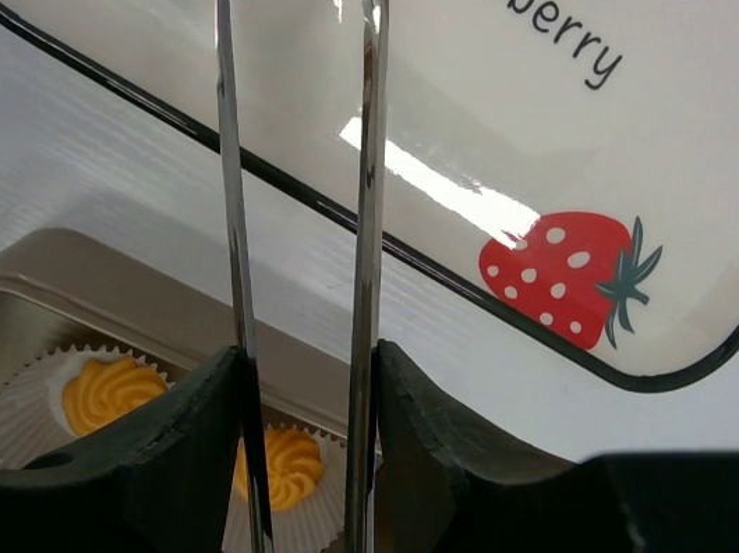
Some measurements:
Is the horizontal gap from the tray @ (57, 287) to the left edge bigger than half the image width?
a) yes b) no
b
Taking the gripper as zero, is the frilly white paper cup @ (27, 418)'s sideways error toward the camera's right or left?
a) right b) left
b
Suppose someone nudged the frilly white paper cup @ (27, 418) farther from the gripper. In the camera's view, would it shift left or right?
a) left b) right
a
